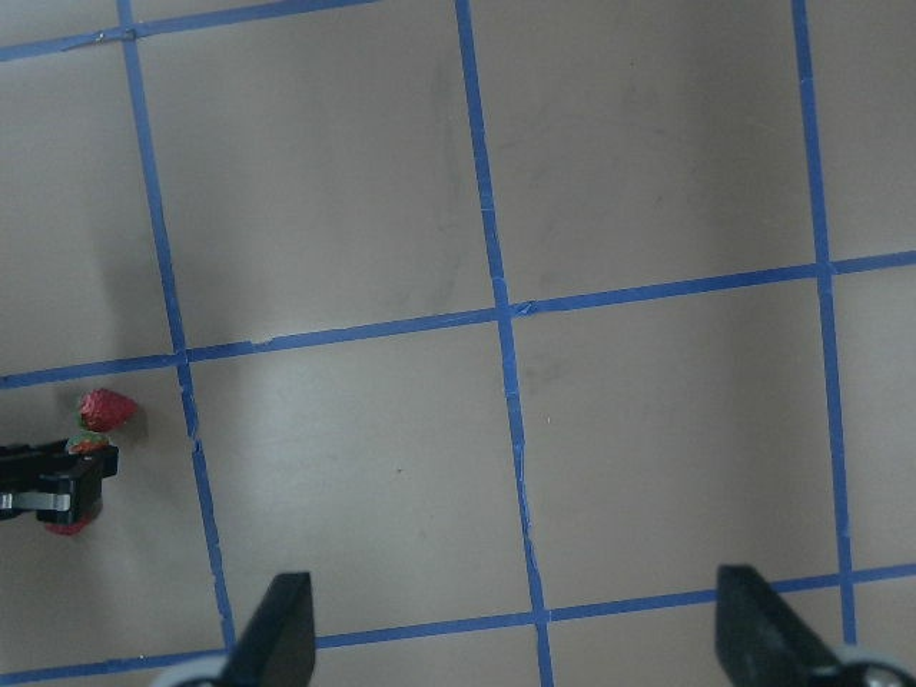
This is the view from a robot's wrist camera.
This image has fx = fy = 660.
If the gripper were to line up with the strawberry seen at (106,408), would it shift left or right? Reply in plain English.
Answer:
With respect to the fingers, the strawberry seen at (106,408) is located on the left.
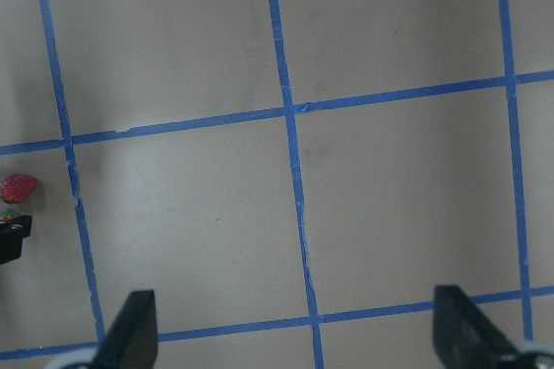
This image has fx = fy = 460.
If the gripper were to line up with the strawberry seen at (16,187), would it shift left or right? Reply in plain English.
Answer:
With respect to the fingers, the strawberry seen at (16,187) is located on the left.
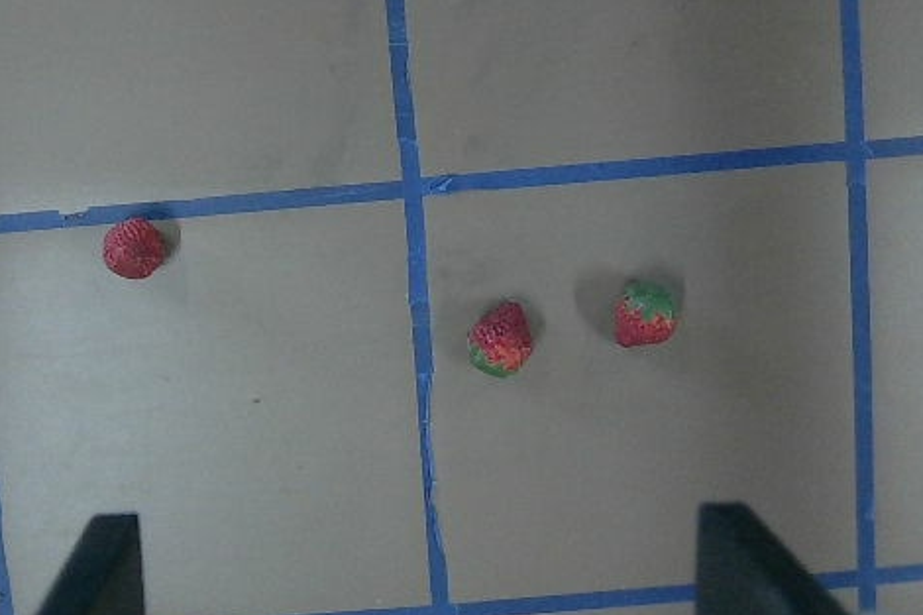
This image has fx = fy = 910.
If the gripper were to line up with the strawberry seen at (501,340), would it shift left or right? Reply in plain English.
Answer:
With respect to the fingers, the strawberry seen at (501,340) is located on the right.
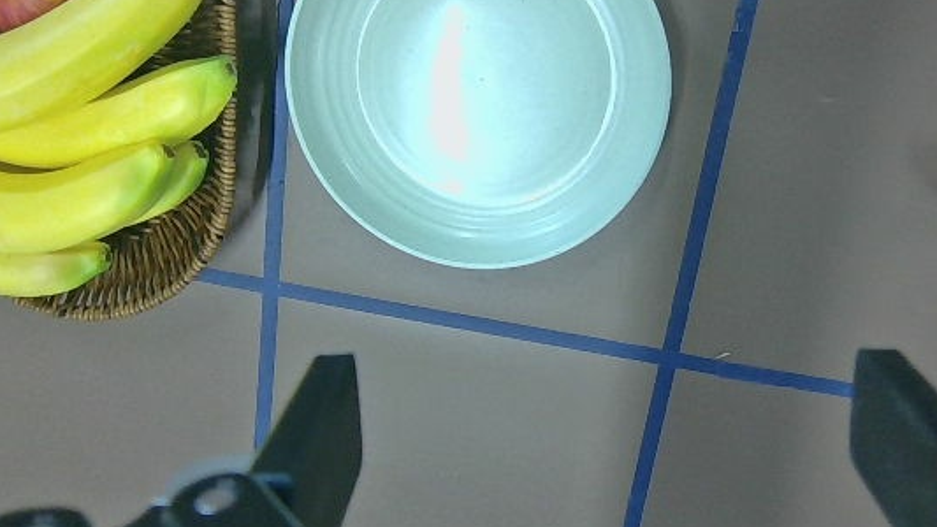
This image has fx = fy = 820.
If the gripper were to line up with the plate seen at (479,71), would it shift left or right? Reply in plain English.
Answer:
With respect to the fingers, the plate seen at (479,71) is located on the left.
